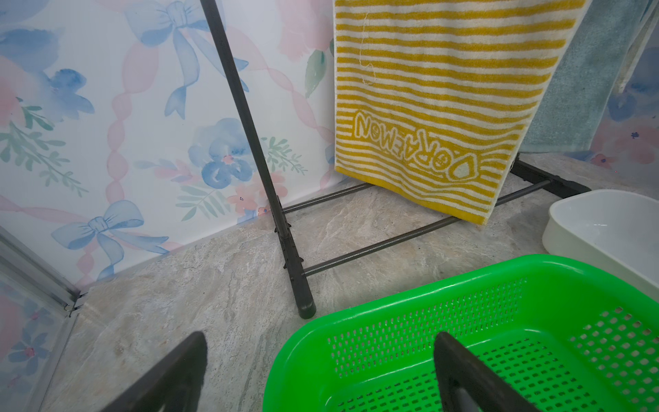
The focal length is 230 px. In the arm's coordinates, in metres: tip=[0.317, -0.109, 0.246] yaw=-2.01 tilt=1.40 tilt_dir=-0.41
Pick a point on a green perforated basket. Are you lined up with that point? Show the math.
Green perforated basket: pixel (392, 313)
Going straight down, the gripper lands: below the image
Gap right in the image: about 0.054 m
Gap up in the image: about 0.090 m
Image right, in the arm's axes = (cos(yaw), sin(yaw)) = (cos(-2.01), sin(-2.01)) = (-0.425, -0.905)
Image up, in the arm's axes = (-sin(yaw), cos(yaw)) = (0.905, -0.425)
Move = gap right * image right + gap up * image up = 0.054 * (-0.425, -0.905) + 0.090 * (0.905, -0.425) = (0.058, -0.087) m
Goal = tip + move = (0.317, -0.109) + (0.058, -0.087) = (0.375, -0.196) m
Length of the move = sqrt(0.058^2 + (-0.087)^2) = 0.105 m
Lined up (within 0.02 m)? 0.105 >= 0.02, so no
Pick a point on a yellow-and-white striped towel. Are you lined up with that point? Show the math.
Yellow-and-white striped towel: pixel (445, 89)
Going straight down, the gripper lands: below the image
Gap right in the image: about 0.185 m
Gap up in the image: about 0.335 m
Image right, in the arm's axes = (cos(yaw), sin(yaw)) = (cos(-2.01), sin(-2.01)) = (-0.425, -0.905)
Image up, in the arm's axes = (-sin(yaw), cos(yaw)) = (0.905, -0.425)
Move = gap right * image right + gap up * image up = 0.185 * (-0.425, -0.905) + 0.335 * (0.905, -0.425) = (0.225, -0.310) m
Goal = tip + move = (0.317, -0.109) + (0.225, -0.310) = (0.542, -0.419) m
Length of the move = sqrt(0.225^2 + (-0.310)^2) = 0.383 m
Lined up (within 0.02 m)? 0.383 >= 0.02, so no
